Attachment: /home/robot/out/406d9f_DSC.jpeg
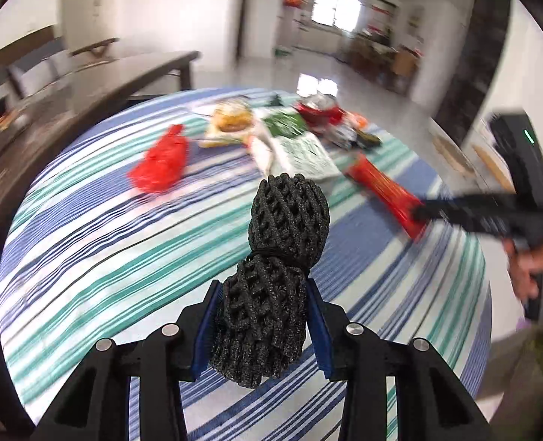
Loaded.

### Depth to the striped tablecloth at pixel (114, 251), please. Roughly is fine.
0.16m.

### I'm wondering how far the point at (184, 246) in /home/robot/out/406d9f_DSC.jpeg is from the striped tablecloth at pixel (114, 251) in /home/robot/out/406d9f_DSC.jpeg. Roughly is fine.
0.06m.

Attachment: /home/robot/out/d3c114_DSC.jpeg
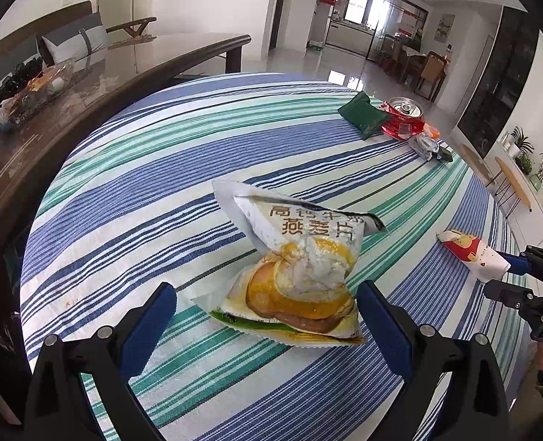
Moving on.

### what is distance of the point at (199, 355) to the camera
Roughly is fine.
0.10m.

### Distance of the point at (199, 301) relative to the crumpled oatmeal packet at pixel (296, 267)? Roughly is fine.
0.06m.

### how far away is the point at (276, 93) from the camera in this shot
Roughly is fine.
0.31m.

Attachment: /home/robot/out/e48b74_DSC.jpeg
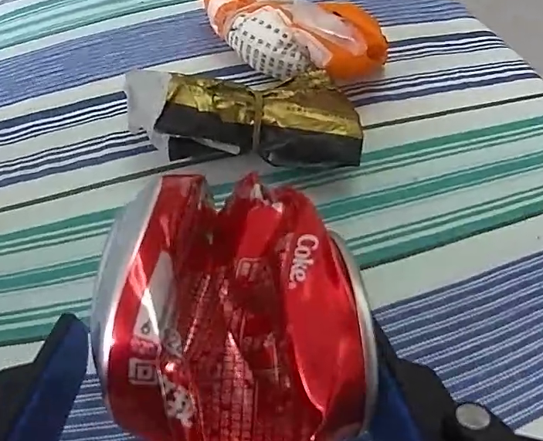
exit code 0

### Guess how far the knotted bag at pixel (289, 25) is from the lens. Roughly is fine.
0.19m.

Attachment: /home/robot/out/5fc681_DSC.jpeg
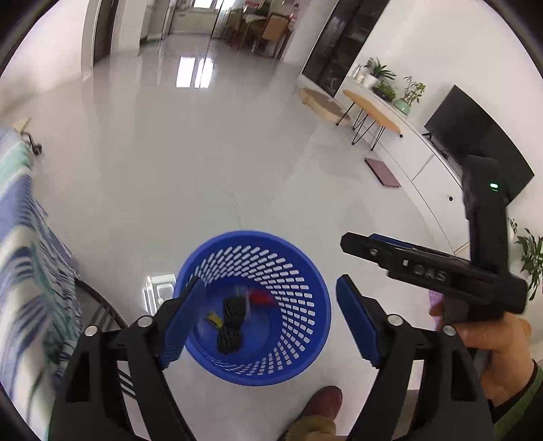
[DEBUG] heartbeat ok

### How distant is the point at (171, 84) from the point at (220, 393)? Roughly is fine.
1.77m.

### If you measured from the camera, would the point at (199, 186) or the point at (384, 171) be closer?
The point at (199, 186).

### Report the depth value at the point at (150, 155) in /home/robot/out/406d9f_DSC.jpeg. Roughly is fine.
0.20m.

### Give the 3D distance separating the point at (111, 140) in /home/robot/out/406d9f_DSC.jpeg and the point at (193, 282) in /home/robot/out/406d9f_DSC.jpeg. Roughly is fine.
0.27m.

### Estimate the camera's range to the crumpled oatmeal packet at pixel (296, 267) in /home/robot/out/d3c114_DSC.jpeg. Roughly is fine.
0.09m.

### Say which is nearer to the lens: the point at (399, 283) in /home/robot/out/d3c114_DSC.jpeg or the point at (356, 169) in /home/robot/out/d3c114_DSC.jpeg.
The point at (399, 283) in /home/robot/out/d3c114_DSC.jpeg.

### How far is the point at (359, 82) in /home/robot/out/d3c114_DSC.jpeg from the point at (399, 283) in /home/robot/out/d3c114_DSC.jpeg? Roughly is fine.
2.85m.

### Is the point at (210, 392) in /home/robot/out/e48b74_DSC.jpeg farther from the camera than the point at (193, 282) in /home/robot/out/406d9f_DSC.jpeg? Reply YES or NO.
NO.

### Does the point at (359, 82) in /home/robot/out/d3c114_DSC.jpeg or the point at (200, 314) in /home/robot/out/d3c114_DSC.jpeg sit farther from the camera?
The point at (359, 82) in /home/robot/out/d3c114_DSC.jpeg.

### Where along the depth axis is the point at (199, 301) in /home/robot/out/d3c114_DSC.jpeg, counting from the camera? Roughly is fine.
0.11m.

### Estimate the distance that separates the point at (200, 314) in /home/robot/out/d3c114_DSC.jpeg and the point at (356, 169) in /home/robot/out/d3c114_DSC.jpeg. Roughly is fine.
0.19m.

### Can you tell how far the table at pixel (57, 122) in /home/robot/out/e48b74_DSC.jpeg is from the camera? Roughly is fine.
0.20m.

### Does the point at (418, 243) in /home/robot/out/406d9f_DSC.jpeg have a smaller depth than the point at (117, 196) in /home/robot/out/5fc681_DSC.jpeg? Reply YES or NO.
YES.

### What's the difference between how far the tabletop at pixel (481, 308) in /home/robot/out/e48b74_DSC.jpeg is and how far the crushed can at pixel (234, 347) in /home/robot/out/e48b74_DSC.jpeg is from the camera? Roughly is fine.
0.05m.

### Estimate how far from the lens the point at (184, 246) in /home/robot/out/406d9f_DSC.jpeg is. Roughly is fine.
0.18m.

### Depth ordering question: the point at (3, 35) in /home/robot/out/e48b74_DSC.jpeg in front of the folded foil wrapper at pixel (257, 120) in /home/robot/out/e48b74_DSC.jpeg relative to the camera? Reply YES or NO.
NO.

